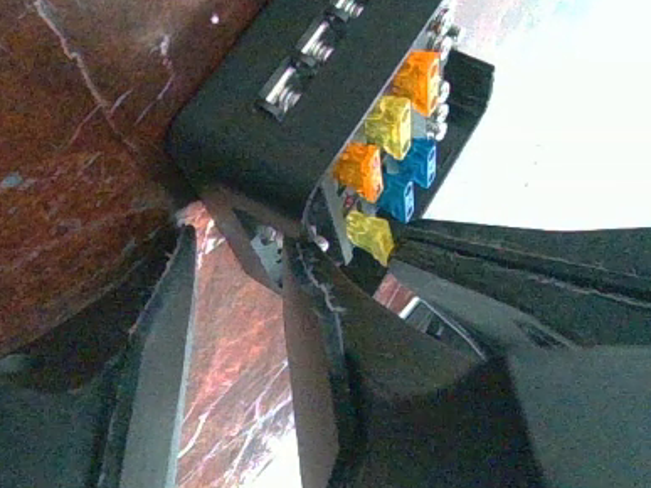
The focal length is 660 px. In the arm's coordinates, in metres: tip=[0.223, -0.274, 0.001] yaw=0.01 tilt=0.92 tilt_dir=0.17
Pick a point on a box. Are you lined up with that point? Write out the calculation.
Box: pixel (340, 69)
Where the gripper would land if lowered straight down: (213, 234)
Offset right in the picture ≈ 0.018 m
Offset up in the picture ≈ 0.042 m
Picture right, in the arm's axes = (cos(yaw), sin(yaw)) = (cos(0.01), sin(0.01)) = (1.000, 0.010)
Picture up, in the arm's axes = (-sin(yaw), cos(yaw)) = (-0.010, 1.000)
Move = offset right × picture right + offset up × picture up = 0.018 × (1.000, 0.010) + 0.042 × (-0.010, 1.000) = (0.018, 0.042) m
Target = tip + move = (0.223, -0.274) + (0.018, 0.042) = (0.241, -0.232) m
Length of the move = √(0.018² + 0.042²) = 0.046 m
Lined up (within 0.02 m)? 0.046 ≥ 0.02, so no
